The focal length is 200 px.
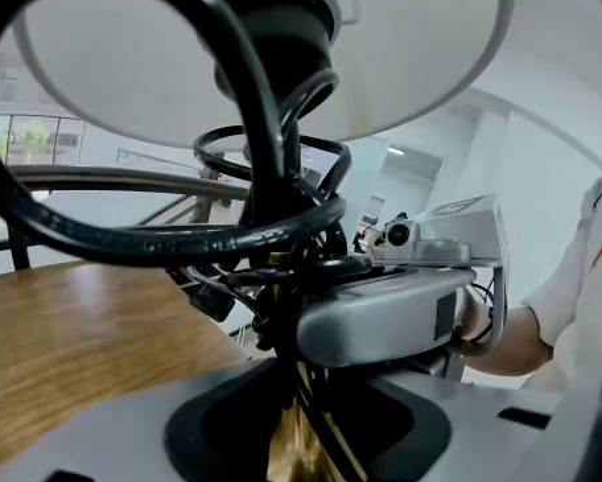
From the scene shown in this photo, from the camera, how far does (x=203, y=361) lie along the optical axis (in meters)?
0.37

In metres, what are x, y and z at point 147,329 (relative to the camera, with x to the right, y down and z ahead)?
(-0.378, 0.208, 0.387)

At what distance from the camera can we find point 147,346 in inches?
13.51

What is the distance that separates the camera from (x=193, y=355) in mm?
374

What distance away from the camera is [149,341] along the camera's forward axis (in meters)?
0.36

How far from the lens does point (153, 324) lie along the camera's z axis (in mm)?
412

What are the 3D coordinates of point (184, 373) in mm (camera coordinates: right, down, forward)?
(-244, 267, 323)

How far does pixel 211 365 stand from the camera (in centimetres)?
36.9

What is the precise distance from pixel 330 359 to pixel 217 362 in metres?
0.43

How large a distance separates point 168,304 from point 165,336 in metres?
0.13

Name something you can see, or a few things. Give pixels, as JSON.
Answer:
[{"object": "brass stem", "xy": [299, 452]}]

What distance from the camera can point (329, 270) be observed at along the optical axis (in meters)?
0.08

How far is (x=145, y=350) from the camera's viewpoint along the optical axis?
0.33 metres

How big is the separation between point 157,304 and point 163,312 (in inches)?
1.60
